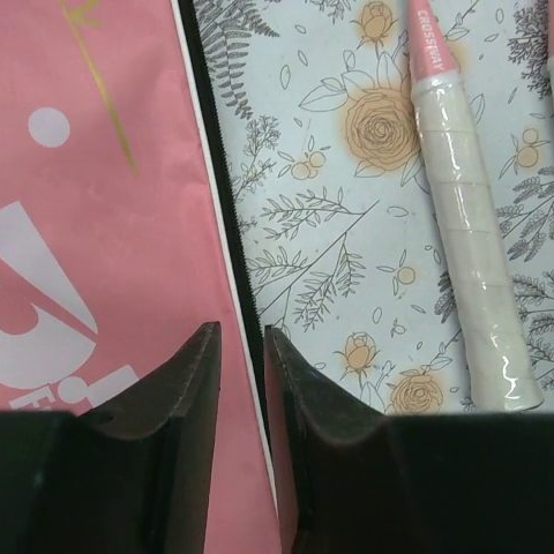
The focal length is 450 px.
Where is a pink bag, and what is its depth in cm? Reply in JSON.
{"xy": [55, 247], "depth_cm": 19.2}
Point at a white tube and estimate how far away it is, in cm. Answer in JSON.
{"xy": [504, 386], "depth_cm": 21.3}
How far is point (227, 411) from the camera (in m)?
0.217
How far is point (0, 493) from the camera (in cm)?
3.0
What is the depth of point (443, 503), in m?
0.030
